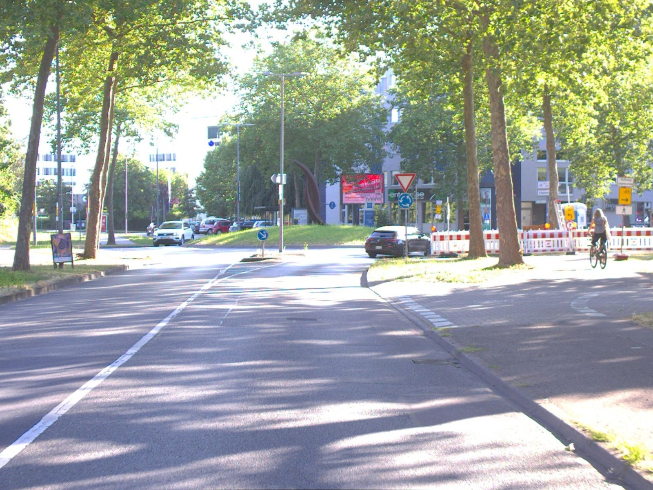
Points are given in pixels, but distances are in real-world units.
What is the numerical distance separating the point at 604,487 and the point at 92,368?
711cm

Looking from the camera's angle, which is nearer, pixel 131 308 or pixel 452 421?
pixel 452 421

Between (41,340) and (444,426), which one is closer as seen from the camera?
(444,426)

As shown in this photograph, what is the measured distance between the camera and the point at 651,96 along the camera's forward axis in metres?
61.5

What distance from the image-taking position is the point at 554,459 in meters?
9.18

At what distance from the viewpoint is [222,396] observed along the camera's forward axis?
11997mm

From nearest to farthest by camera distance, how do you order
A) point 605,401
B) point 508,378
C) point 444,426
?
point 444,426
point 605,401
point 508,378

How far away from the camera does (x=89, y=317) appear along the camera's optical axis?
2171 centimetres

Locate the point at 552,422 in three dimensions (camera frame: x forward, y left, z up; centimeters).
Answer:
(1103, -178, -139)

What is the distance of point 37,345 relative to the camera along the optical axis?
17.1 meters

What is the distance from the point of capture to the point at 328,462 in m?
8.79

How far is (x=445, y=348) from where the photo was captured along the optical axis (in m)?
17.5

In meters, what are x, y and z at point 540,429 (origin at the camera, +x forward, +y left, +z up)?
(10.62, -1.62, -1.39)

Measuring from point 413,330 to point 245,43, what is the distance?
3443 centimetres

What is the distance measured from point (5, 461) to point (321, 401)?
3912mm

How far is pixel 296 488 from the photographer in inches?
310

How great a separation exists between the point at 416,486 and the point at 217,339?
10038mm

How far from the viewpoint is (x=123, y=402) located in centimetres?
1139

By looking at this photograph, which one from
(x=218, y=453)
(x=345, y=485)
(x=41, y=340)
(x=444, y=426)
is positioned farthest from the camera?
(x=41, y=340)

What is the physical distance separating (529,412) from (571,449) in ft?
6.36

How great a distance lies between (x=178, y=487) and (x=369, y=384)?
5598 millimetres

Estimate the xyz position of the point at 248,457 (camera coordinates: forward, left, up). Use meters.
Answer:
(8.86, 0.49, -1.34)
